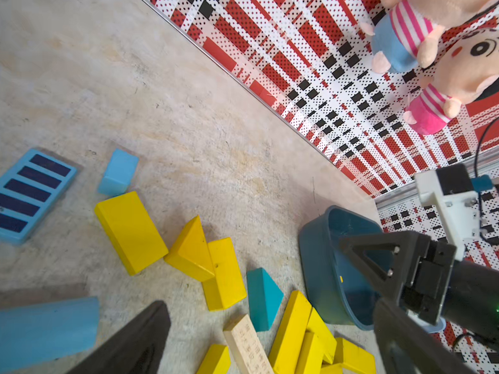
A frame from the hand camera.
left or right the yellow brick at 223,289: left
the striped blue block at 42,176 left or right of hand: left
the light-blue block at 265,295 sideways correction: 0.5 cm left
the chunky yellow block at 129,228 horizontal side vs hand: left
